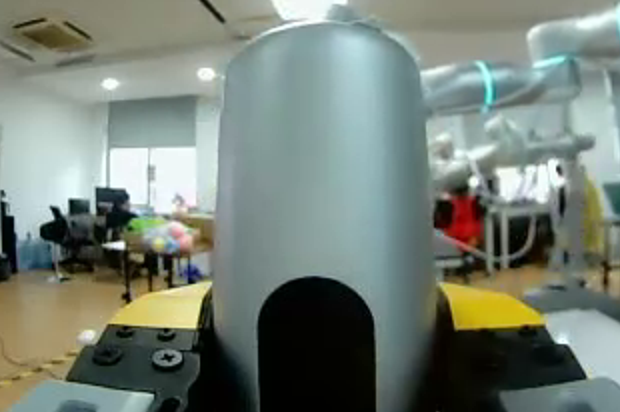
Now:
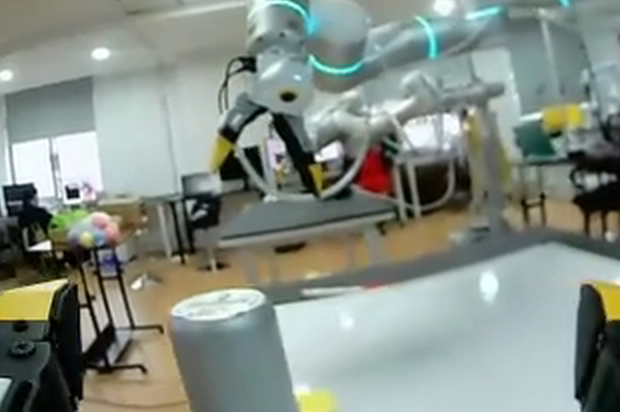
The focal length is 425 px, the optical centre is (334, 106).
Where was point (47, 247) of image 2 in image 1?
[120, 247]
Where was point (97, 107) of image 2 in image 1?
[198, 125]
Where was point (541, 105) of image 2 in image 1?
out of view
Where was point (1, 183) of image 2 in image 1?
[94, 183]
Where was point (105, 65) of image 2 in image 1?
[209, 85]
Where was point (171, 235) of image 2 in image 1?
hidden
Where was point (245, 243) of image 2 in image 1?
hidden
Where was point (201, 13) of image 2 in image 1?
hidden
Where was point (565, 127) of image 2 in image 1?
out of view
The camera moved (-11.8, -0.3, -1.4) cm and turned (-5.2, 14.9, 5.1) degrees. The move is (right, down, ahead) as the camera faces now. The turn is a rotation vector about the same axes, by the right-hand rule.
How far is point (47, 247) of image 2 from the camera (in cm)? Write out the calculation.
In image 1: (120, 247)
Lens distortion: too large to triangulate
Depth ≈ 174.1 cm
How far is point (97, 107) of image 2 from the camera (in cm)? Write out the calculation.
In image 1: (198, 125)
Lens distortion: too large to triangulate
Depth ≈ 474.8 cm
